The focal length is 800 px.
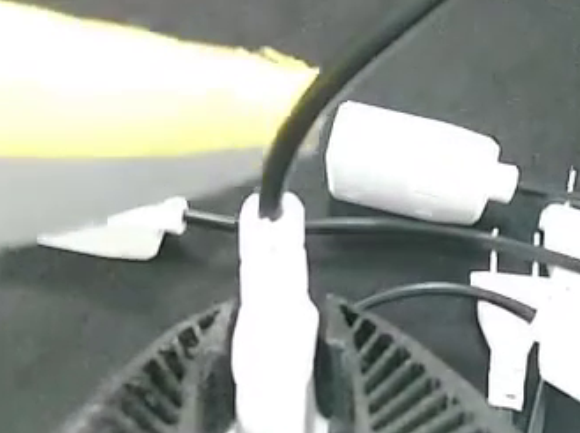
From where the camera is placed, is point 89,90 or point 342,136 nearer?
point 89,90

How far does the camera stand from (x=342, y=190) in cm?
24.3

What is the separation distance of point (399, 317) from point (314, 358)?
0.383 ft

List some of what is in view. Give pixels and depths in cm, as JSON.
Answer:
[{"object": "white two-prong plug", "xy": [270, 396], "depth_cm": 11.9}]

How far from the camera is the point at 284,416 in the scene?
119 mm

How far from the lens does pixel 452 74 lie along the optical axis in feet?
0.890

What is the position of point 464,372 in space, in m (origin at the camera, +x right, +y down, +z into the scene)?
(0.051, 0.045, 0.230)

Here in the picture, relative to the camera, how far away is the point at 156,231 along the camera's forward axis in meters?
0.233

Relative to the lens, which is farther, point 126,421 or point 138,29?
point 138,29

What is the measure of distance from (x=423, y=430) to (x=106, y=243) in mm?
159

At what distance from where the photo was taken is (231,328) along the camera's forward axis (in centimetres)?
12.4

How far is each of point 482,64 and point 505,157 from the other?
3.7cm

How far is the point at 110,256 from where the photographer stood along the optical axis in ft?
0.802

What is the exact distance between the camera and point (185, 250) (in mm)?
249

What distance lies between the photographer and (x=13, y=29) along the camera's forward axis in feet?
0.288

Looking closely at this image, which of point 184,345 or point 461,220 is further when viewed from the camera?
point 461,220

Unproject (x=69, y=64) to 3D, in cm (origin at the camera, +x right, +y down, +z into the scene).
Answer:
(-2.4, -1.6, 8.8)

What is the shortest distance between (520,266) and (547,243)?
0.036 ft
